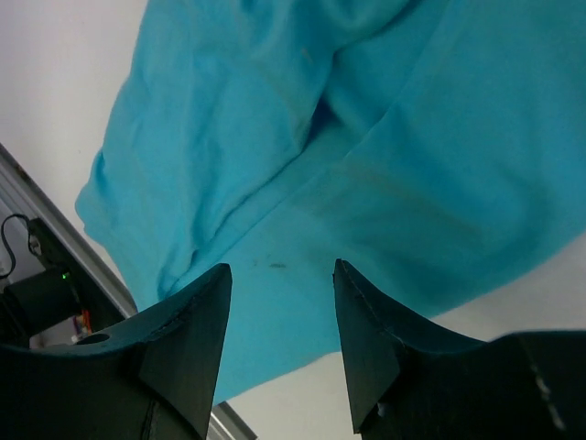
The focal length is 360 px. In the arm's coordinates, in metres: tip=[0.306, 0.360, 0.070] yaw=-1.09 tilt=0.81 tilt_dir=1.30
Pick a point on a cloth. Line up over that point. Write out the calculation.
Cloth: at (401, 137)
Spot straight below the gripper: (329, 241)
Offset right in the image ≈ 0.034 m
Offset up in the image ≈ 0.052 m
Image right, in the arm's axes = (cos(yaw), sin(yaw)) = (cos(-1.09), sin(-1.09)) = (0.462, -0.887)
Image up, in the arm's axes = (-sin(yaw), cos(yaw)) = (0.887, 0.462)
Move = offset right × image right + offset up × image up = 0.034 × (0.462, -0.887) + 0.052 × (0.887, 0.462) = (0.062, -0.006) m
Goal = tip + move = (0.306, 0.360) + (0.062, -0.006) = (0.368, 0.354) m
Length of the move = √(0.062² + (-0.006)²) = 0.062 m
Lined up already (within 0.02 m)? 0.062 ≥ 0.02, so no
